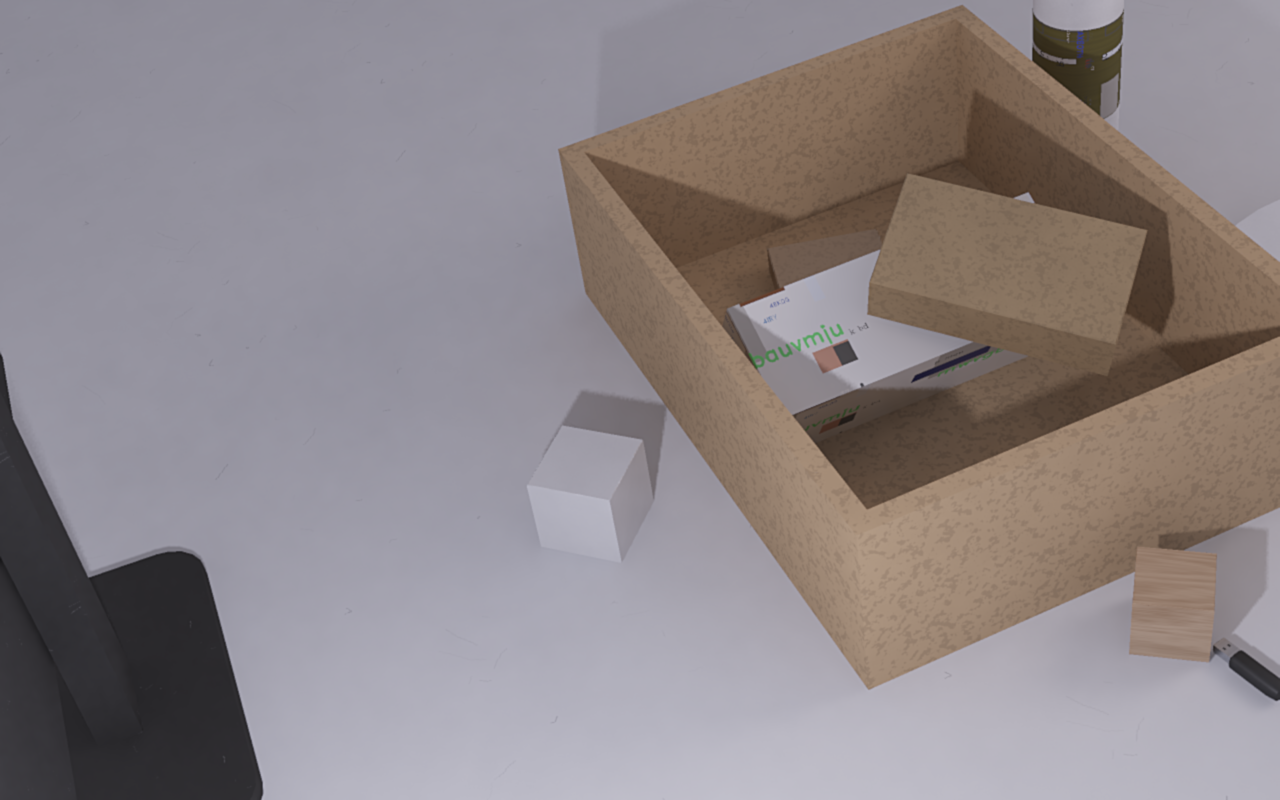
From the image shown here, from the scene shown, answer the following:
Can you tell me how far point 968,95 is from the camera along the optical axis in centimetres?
130.1

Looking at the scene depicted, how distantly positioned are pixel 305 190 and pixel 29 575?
0.548m

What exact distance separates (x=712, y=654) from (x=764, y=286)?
1.046 feet

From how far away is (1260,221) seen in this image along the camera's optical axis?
4.079 feet

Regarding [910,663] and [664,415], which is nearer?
[910,663]

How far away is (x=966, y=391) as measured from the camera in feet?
3.855

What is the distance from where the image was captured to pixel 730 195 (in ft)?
4.222

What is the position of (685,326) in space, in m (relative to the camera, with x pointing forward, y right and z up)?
(1.091, 0.026, 0.042)

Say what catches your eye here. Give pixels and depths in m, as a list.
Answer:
- box (1006, 273): 1.076 m

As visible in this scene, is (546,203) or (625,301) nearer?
(625,301)

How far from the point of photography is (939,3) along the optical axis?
152.1 cm

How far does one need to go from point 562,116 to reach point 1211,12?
0.507 m

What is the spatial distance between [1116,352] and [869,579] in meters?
0.312

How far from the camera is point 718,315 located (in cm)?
126.1

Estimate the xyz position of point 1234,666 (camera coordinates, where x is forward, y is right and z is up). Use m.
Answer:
(0.988, 0.310, -0.139)

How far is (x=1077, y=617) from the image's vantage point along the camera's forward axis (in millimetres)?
1034

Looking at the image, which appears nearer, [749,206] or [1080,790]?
[1080,790]

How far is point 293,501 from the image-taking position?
118.4 centimetres
